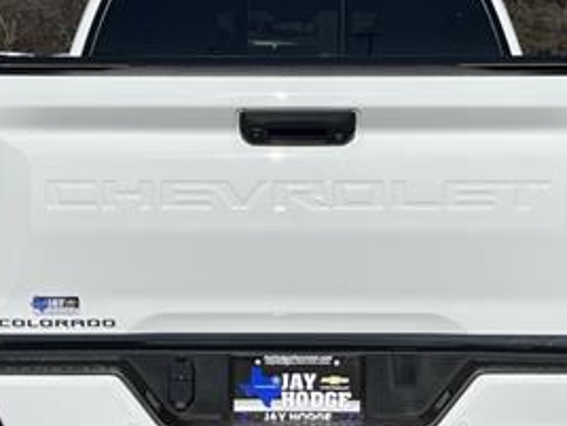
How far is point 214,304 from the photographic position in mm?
3601

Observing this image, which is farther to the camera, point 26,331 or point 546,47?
point 546,47

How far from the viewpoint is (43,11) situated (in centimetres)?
7309

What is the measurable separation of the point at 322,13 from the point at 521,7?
174 ft

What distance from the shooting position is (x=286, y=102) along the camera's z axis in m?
3.54

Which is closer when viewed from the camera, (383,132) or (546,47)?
(383,132)

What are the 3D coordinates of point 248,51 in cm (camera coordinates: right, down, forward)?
(-16, -72, 579)

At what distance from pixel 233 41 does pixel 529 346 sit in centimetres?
262

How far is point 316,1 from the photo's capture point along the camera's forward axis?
589 cm

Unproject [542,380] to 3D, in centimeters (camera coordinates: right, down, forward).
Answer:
(71, 46, 356)

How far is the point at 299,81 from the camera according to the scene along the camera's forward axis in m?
3.55

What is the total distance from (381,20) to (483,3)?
46 cm

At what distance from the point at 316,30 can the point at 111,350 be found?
106 inches

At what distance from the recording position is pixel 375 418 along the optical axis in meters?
3.61

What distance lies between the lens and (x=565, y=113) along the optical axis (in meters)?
3.52

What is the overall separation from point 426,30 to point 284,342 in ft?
8.21

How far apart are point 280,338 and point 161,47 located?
2355mm

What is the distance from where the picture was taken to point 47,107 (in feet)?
11.6

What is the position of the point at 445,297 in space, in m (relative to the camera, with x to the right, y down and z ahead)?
(0.45, 0.23, 3.58)

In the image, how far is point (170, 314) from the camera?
360 cm
